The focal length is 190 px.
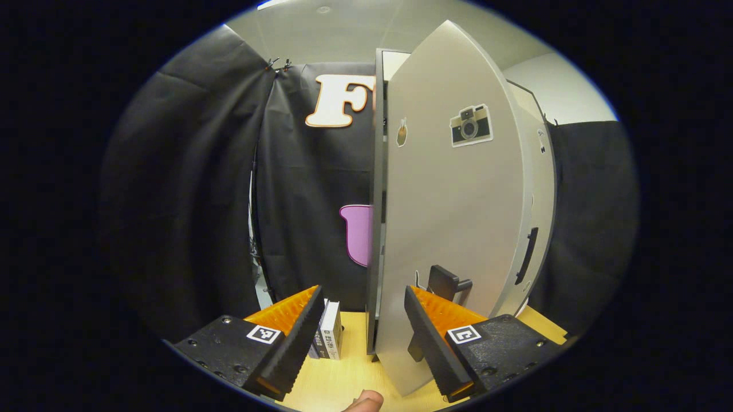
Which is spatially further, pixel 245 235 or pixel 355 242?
pixel 355 242

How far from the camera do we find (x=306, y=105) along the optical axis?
0.576m

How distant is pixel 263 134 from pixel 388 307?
0.721 meters

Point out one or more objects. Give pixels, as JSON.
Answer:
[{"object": "black handle", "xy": [449, 283]}]

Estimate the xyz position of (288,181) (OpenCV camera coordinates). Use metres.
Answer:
(-0.277, -0.115, 0.611)

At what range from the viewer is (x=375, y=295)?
0.331 metres

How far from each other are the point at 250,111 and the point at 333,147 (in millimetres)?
356

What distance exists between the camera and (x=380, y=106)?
11.69 inches

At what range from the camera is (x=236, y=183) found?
485 mm

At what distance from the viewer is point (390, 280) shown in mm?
301

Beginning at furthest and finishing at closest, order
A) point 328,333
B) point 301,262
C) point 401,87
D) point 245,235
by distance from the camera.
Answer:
point 301,262 → point 245,235 → point 328,333 → point 401,87

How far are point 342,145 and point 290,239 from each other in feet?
1.431

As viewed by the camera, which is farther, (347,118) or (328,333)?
(347,118)

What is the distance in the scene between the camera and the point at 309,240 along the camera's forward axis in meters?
0.657

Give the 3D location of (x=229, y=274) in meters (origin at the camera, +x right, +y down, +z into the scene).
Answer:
(-0.463, 0.254, 0.459)

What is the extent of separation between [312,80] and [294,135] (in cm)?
30.5

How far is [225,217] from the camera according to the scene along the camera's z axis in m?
0.461

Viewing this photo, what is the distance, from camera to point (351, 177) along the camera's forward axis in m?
0.631
